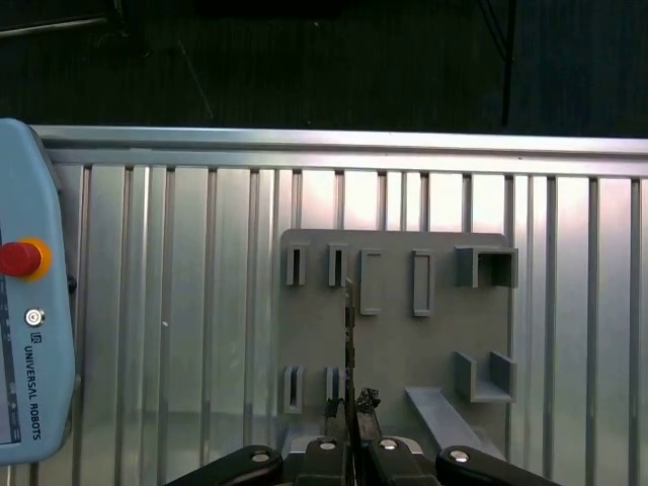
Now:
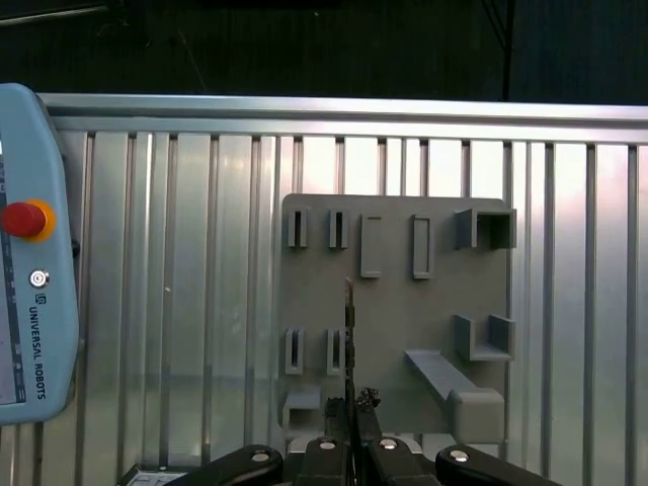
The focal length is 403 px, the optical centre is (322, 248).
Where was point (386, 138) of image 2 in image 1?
[386, 171]
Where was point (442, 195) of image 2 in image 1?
[443, 230]
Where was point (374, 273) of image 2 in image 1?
[373, 311]
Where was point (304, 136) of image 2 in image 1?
[303, 169]
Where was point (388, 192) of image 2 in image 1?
[388, 226]
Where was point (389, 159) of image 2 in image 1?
[389, 192]
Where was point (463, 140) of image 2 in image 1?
[464, 173]
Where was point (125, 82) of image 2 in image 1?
[123, 92]
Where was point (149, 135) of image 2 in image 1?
[146, 167]
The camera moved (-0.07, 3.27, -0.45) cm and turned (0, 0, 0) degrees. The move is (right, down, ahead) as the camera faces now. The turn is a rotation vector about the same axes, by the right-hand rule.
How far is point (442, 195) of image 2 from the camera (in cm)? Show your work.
Match in image 1: (443, 230)
Lens distortion: small
Corrected for the turn = (443, 230) rotated by (0, 0, 0) degrees = (443, 230)
Shift in y = 230 - 195 = 35 px
Pixels from centre = 230 - 248 = -18 px
Depth = (focal length * move down - pixels from centre * move ahead) / shift = (403 * 3.27 - (-18) * (-0.45)) / 35 = (1317.81 - 8.1) / 35 = 1309.71 / 35 = 37.4 cm
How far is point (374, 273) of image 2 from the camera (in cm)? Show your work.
Match in image 1: (373, 311)
Lens distortion: small
Corrected for the turn = (373, 311) rotated by (0, 0, 0) degrees = (373, 311)
Shift in y = 311 - 273 = 38 px
Pixels from centre = 311 - 248 = 63 px
Depth = (focal length * move down - pixels from centre * move ahead) / shift = (403 * 3.27 - 63 * (-0.45)) / 38 = (1317.81 - (-28.35)) / 38 = 1346.16 / 38 = 35.4 cm
